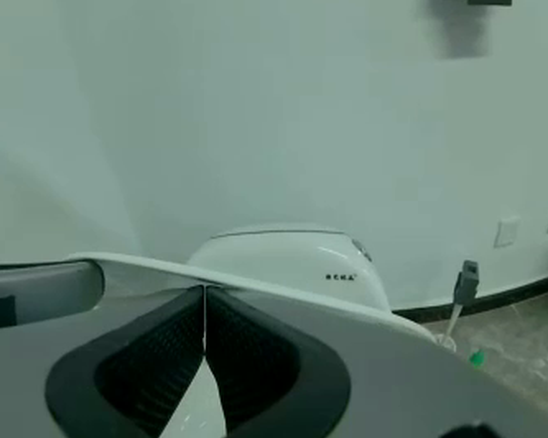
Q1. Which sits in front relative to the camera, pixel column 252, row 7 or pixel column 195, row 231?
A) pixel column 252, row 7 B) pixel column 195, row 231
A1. A

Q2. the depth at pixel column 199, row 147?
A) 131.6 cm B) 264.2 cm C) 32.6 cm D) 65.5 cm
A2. D

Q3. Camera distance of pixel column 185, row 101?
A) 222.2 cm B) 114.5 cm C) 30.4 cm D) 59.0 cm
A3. D

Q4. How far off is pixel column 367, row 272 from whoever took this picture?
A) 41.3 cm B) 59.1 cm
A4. A

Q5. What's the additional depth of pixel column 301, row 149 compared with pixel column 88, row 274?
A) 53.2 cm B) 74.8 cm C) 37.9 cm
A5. A

